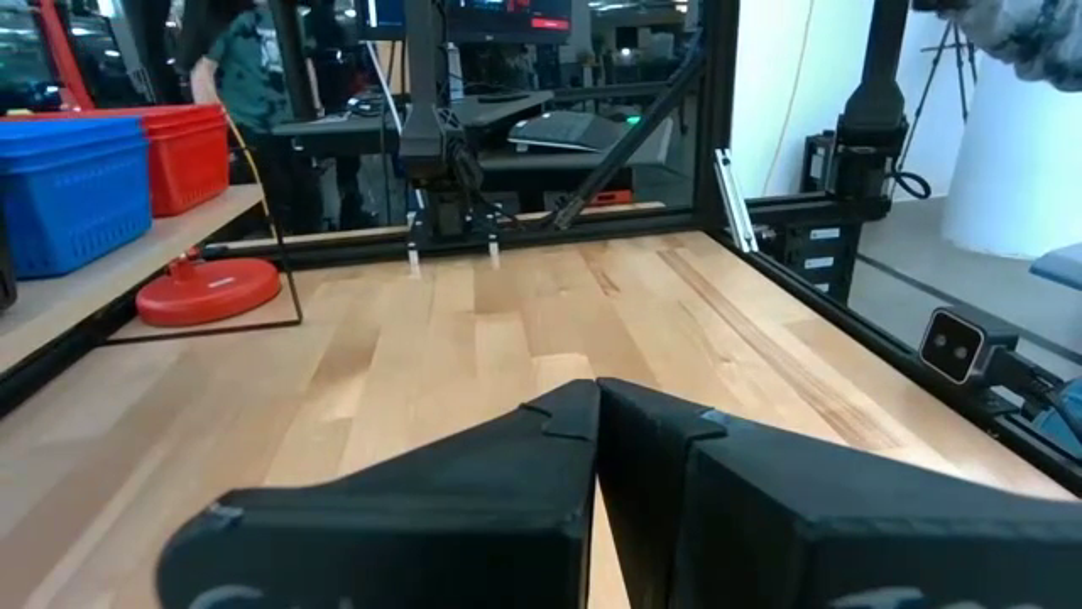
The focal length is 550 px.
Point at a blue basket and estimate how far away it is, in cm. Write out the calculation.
Position in the image: (73, 161)
Edge pixels: (71, 121), (78, 268)
Size in pixels = sqrt((78 - 71)**2 + (268 - 121)**2) = 147 px
Physical size ~ 8.5 cm
Distance from the camera = focal length * physical size / size in pixels = 550 * 8.5 / 147 = 31.8 cm
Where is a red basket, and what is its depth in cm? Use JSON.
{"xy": [186, 129], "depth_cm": 45.1}
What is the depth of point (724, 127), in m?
0.795
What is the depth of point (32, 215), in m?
0.288
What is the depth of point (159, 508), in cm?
35.7
